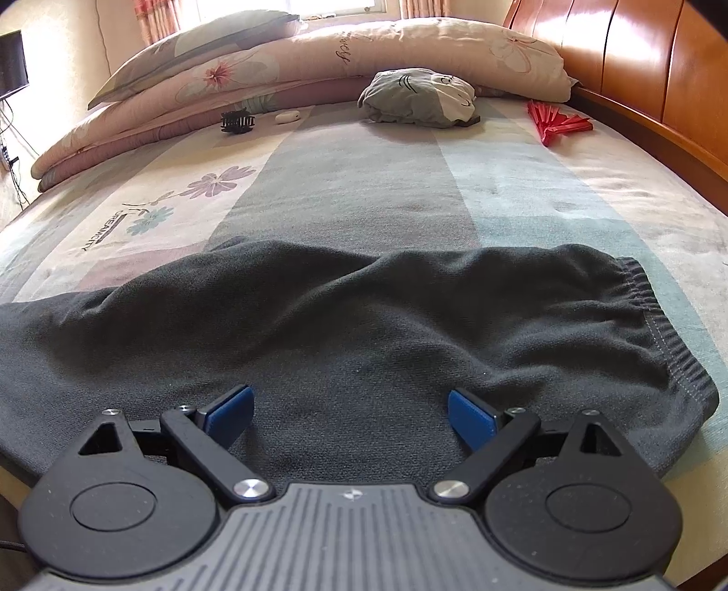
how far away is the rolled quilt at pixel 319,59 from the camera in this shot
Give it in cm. 63.1 cm.
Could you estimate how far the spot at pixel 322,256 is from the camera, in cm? 20.4 cm.
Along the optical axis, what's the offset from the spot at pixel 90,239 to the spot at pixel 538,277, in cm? -19.0 cm.
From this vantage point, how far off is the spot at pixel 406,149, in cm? 41.6 cm.
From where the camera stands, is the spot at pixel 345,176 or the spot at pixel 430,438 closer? The spot at pixel 430,438.
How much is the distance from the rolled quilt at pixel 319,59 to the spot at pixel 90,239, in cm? 62.7 cm.
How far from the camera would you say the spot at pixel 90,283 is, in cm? 28.6 cm.
